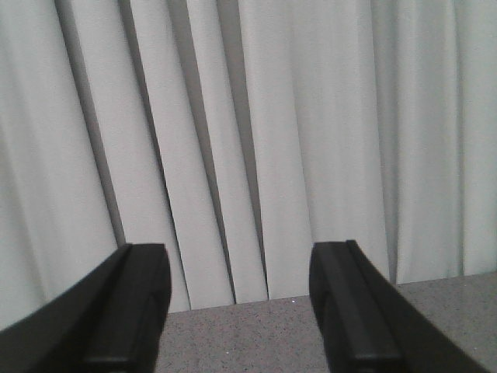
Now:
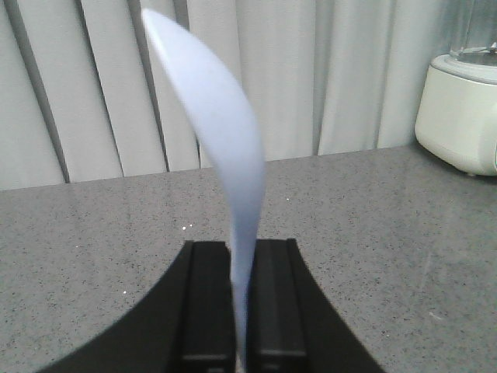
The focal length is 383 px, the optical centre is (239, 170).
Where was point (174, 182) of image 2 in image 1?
[242, 317]
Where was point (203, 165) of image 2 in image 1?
[272, 296]
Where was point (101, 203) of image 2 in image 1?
[169, 344]
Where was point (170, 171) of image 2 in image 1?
[238, 303]
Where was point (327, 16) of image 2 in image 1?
[392, 145]
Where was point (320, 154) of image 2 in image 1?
[399, 283]
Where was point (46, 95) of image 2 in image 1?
[123, 232]
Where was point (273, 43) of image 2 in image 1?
[338, 172]
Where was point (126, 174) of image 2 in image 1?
[193, 307]
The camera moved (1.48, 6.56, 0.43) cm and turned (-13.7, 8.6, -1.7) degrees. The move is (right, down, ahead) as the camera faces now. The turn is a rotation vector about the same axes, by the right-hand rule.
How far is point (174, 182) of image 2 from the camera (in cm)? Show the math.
In image 1: (242, 317)
Lens distortion: small
Without the rotation = (242, 317) rotated by (13.7, -8.6, 1.7) degrees = (183, 219)
Parallax in y = 219 - 182 = 37 px
Pixels from centre = 219 - 170 = 49 px
Depth = (focal length * move down - pixels from centre * move ahead) / parallax = (383 * 6.56 - 49 * 0.43) / 37 = (2512.48 - 21.07) / 37 = 2491.41 / 37 = 67.3 cm
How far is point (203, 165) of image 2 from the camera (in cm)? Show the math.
In image 1: (272, 296)
Lens distortion: small
Without the rotation = (272, 296) rotated by (13.7, -8.6, 1.7) degrees = (212, 200)
Parallax in y = 200 - 165 = 35 px
Pixels from centre = 200 - 170 = 30 px
Depth = (focal length * move down - pixels from centre * move ahead) / parallax = (383 * 6.56 - 30 * 0.43) / 35 = (2512.48 - 12.9) / 35 = 2499.58 / 35 = 71.4 cm
